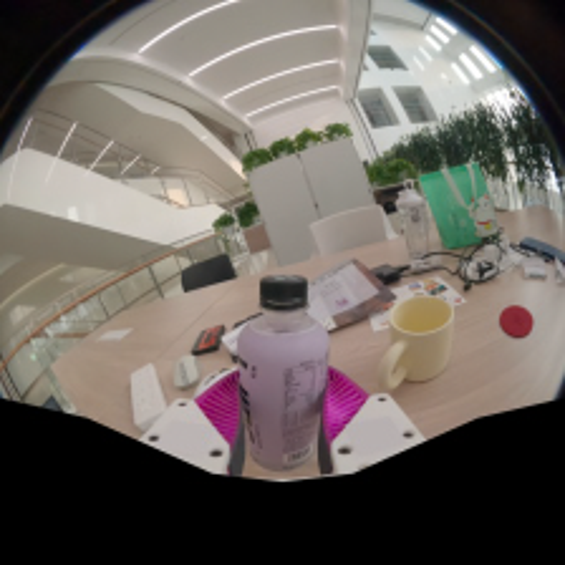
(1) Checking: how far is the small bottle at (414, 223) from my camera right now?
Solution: 53.1 centimetres
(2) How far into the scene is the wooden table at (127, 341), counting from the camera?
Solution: 79.9 centimetres
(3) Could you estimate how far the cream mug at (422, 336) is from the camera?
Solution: 20.9 centimetres
